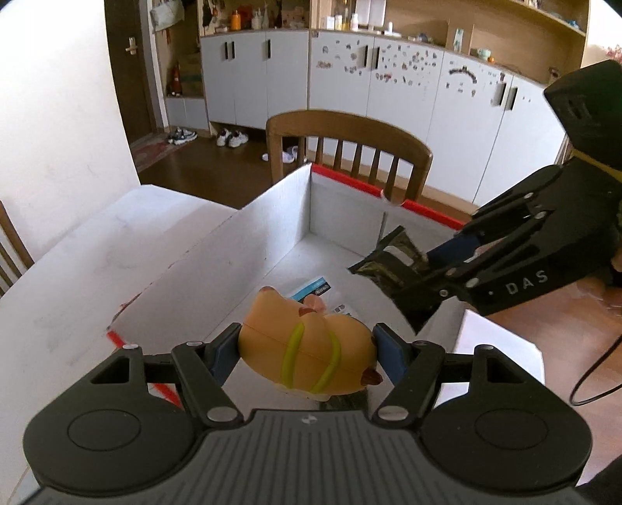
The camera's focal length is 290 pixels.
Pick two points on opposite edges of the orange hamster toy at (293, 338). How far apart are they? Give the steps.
Real span ≈ 6.0 cm
Edges: (246, 315), (364, 374)
Span in pixels = √((364 − 246)² + (374 − 315)²) = 132 px
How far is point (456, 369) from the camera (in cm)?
8.4
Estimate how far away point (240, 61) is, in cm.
175.4
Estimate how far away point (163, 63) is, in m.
2.087
